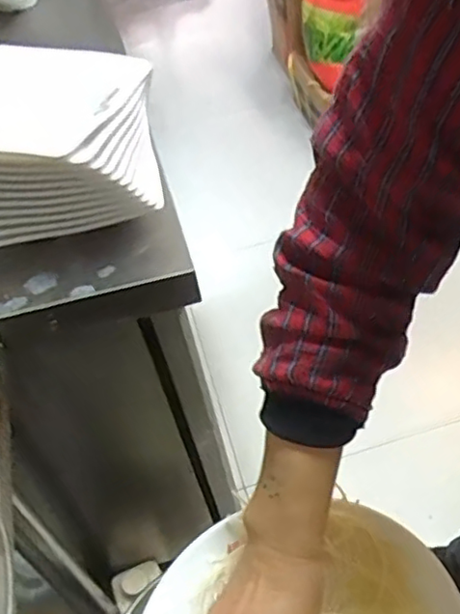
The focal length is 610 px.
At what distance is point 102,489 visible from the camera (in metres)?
1.061

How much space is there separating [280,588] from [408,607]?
108 mm

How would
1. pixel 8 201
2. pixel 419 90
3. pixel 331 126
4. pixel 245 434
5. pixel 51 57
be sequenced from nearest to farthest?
pixel 419 90 → pixel 331 126 → pixel 8 201 → pixel 51 57 → pixel 245 434

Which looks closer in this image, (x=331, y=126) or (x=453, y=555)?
(x=331, y=126)

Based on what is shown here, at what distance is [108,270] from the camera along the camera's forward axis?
2.198 ft

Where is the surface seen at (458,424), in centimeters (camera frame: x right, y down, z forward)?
(53.7, 27.4, 137.4)

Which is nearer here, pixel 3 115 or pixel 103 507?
pixel 3 115

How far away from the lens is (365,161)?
31.6 centimetres

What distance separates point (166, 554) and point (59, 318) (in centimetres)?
63.9

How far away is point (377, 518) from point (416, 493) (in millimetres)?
943

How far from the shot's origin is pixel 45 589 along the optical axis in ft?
3.046

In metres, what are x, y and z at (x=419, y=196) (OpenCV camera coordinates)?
(0.096, -0.056, 0.311)

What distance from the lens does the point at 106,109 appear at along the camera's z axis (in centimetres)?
65.4

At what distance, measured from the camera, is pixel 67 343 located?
2.259 feet

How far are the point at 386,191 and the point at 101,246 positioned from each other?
42.8cm

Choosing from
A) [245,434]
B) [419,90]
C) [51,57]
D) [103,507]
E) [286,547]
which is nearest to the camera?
[419,90]

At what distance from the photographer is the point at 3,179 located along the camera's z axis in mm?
638

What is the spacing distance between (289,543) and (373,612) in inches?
3.97

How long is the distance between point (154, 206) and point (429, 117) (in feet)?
1.429

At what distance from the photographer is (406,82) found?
11.22 inches

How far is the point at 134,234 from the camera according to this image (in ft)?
2.265

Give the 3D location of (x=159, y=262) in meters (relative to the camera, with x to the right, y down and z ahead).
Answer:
(-0.072, -0.045, 0.677)

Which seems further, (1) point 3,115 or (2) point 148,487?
(2) point 148,487
